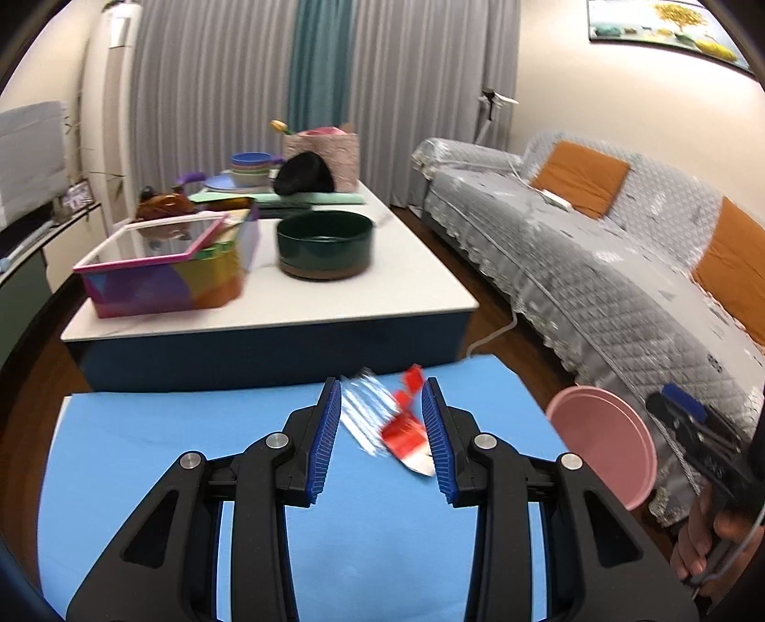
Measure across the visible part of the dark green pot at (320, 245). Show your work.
Physical span ≈ 12.7 cm
Opposite edges: (278, 244), (371, 244)
Span in pixels = 371 - 278 = 93 px
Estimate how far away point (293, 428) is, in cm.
8.6
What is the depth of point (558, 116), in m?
1.382
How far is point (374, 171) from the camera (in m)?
1.978
